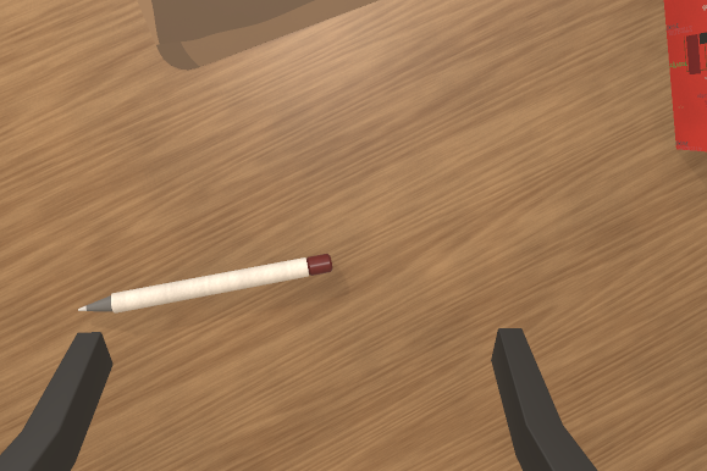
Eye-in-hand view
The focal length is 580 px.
[request] How far in the gripper's pointing direction does the pen lie beyond the fingertips in millimeters?
[reply] 82 mm
[request] From where this photo was taken, how far away is the surface at (616, 448) in millimeters?
[reply] 292 mm
[request] gripper to the pen: go left or go right?
[reply] left
[request] Work out how far left or right the surface at (416, 275) is from the claw. Answer in millimeters.
[reply] 44 mm right
